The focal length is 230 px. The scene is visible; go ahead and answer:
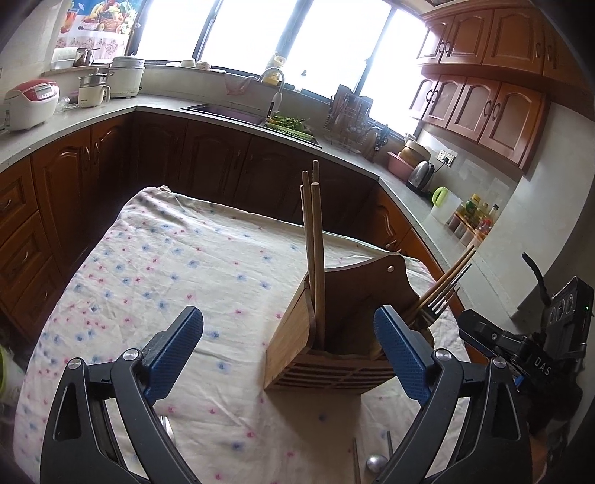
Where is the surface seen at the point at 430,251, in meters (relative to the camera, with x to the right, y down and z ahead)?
(0.498, 0.024, 0.680)

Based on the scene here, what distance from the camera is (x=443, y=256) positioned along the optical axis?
621mm

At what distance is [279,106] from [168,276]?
147.6cm

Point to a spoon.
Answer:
[375,464]

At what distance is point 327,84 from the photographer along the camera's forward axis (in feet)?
4.767

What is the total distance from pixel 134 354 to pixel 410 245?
3.003ft

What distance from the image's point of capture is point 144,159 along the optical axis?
109.0 cm

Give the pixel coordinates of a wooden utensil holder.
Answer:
[326,347]

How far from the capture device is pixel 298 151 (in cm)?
110.0

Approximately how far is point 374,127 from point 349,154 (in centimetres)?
30.5

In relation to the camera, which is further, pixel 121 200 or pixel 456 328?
pixel 121 200

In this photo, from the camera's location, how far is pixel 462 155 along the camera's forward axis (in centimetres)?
112.6

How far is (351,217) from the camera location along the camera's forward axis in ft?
4.352

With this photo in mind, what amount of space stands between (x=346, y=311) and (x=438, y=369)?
158mm

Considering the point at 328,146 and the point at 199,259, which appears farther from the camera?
the point at 328,146

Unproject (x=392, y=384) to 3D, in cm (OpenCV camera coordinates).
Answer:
(16.5, 21.7, 28.1)

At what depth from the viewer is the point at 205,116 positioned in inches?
38.18

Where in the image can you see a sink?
(230, 112)

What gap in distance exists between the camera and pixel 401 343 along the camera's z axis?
0.281 ft

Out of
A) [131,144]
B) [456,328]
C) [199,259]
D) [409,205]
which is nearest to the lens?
[199,259]
